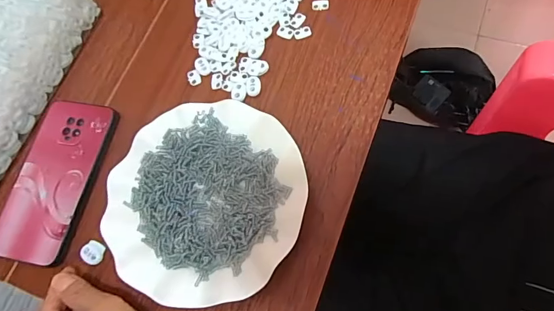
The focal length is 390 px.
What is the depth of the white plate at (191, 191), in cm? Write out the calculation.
Endpoints: (200, 103), (200, 309)
Actual span ≈ 19.0 cm
Span in pixels = 309 - 103 = 206 px
Distance from the camera = focal length · actual span / span in pixels = 390 · 19.0 / 206 = 36.0 cm
